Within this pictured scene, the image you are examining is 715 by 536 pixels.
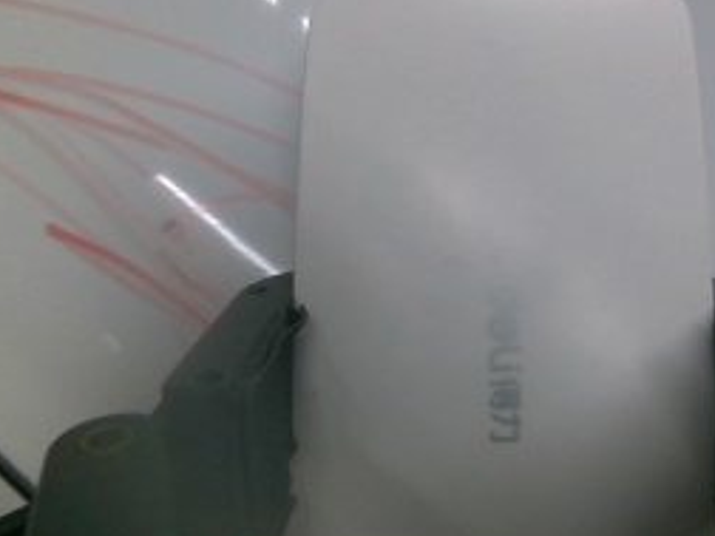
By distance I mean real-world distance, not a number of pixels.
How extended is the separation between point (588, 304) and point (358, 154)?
0.127 ft

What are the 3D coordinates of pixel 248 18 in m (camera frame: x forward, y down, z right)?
(0.130, -0.051, -0.022)

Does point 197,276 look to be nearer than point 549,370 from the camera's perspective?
No

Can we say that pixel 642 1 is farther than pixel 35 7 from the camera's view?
No

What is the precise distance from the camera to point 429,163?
8.7 centimetres

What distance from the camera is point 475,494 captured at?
0.081 meters

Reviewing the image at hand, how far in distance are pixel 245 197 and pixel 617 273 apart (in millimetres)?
73

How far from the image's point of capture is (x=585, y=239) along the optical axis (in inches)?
3.25

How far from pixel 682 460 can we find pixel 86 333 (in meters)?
0.107

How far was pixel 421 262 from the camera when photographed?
0.278 feet

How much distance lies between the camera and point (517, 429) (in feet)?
0.262

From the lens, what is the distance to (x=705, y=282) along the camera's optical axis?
80 millimetres

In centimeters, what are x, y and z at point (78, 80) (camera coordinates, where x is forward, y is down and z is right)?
(13.3, -3.8, -5.6)

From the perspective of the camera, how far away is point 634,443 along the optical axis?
78 mm

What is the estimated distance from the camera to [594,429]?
0.078m

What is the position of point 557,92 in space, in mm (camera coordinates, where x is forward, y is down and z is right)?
(87, -26, 29)

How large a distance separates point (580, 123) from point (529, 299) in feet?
0.088

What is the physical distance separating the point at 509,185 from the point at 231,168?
0.203 feet

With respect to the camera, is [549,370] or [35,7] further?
[35,7]

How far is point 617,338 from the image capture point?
0.080 meters
